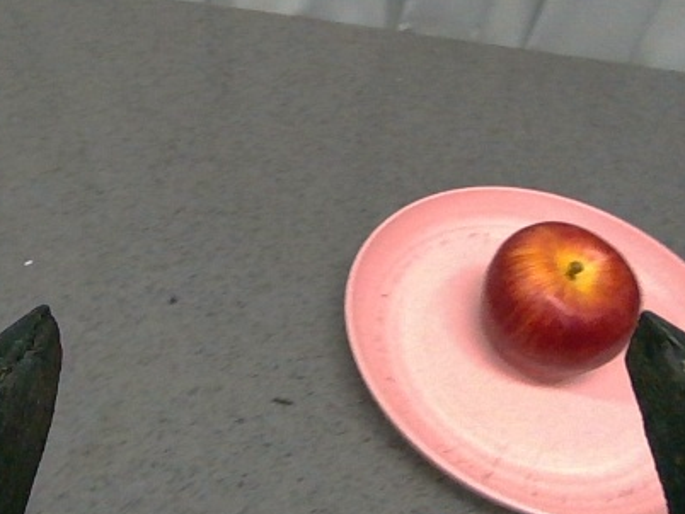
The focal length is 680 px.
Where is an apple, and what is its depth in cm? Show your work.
Pixel: (561, 291)
Edge pixels: (515, 367), (601, 238)
Apparent size = √((601 − 515)² + (367 − 238)²) = 155 px
Actual size ≈ 8.3 cm
Distance = focal length × actual size / apparent size = 680 × 8.3 / 155 = 36.4 cm
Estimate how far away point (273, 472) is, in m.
0.339
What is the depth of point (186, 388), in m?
0.372
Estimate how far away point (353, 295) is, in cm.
38.8
